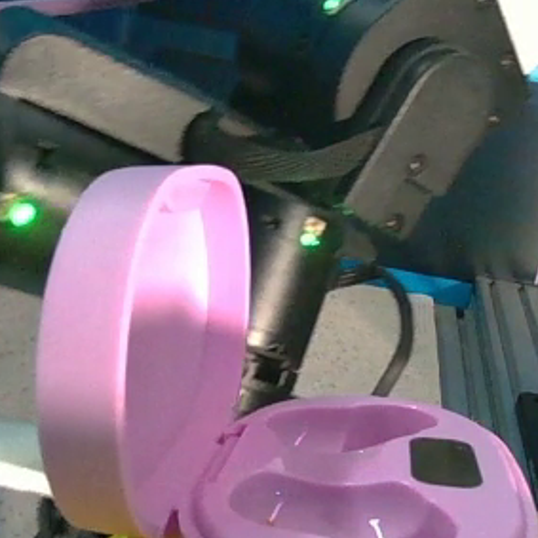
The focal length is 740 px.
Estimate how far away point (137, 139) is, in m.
0.188
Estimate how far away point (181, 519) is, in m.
0.079
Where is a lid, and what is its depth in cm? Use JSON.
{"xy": [181, 227], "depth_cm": 9.6}
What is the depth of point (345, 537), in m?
0.079
